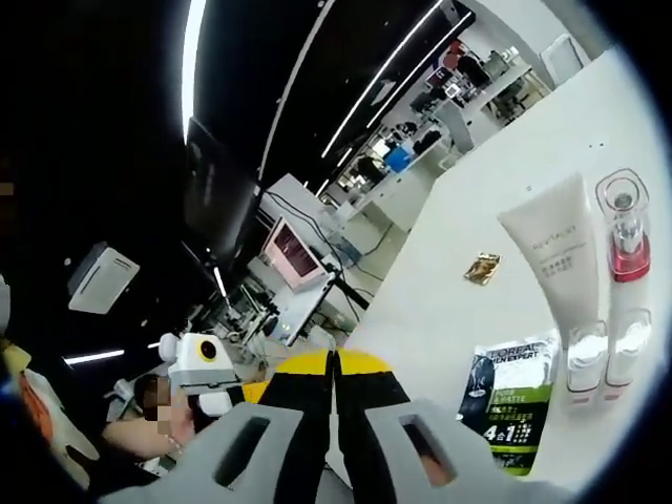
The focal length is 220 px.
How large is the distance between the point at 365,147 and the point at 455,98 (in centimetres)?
312.9

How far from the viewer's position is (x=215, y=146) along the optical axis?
495 millimetres

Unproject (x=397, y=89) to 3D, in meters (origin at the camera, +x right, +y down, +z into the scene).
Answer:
(1.585, -4.010, 4.214)

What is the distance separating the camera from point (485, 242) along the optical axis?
376mm

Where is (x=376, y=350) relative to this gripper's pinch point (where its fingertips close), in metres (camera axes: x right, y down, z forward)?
(0.082, 0.153, 0.309)

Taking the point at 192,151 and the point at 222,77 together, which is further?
the point at 222,77

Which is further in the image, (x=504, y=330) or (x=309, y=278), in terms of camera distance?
(x=309, y=278)

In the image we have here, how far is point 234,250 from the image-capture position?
2.629ft

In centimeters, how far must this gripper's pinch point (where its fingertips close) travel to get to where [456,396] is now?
20.3

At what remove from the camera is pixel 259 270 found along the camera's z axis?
5141 millimetres

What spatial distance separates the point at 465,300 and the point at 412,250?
1.201 ft

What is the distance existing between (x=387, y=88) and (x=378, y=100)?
0.419 metres

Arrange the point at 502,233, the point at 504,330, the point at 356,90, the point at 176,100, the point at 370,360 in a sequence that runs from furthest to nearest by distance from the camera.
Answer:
the point at 356,90 → the point at 176,100 → the point at 502,233 → the point at 504,330 → the point at 370,360

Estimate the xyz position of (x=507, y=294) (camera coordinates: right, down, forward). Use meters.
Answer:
(0.255, 0.061, 0.246)

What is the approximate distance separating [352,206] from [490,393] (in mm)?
3769

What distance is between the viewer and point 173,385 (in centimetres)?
16.8

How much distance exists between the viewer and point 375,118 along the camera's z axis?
190.68 inches

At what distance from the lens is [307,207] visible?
4.425 meters

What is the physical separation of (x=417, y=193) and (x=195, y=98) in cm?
257.8

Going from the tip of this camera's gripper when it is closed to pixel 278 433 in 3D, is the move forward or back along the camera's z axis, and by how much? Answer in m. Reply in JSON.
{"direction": "back", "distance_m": 0.083}

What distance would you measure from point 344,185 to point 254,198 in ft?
16.419

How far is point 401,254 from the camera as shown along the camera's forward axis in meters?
0.726

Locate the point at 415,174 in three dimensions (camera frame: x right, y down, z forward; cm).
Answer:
(98.1, -93.0, 240.8)

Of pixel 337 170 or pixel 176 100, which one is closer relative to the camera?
pixel 176 100

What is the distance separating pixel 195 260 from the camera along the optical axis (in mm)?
1303

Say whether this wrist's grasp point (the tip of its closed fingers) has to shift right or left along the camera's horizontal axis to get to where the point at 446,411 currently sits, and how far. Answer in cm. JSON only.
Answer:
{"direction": "right", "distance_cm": 12.9}

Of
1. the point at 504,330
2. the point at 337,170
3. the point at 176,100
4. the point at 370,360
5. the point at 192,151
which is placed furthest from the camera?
the point at 337,170
